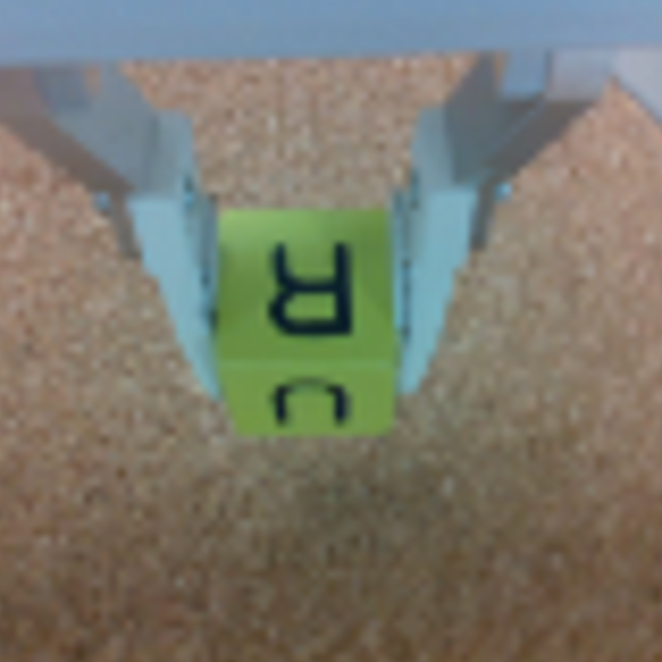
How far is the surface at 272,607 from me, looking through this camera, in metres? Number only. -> 0.239
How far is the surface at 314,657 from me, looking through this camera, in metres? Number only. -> 0.235
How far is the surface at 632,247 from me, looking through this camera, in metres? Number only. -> 0.300
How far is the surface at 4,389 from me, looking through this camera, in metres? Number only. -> 0.259
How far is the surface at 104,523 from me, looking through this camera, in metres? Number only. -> 0.245
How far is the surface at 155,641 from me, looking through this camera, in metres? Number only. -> 0.233
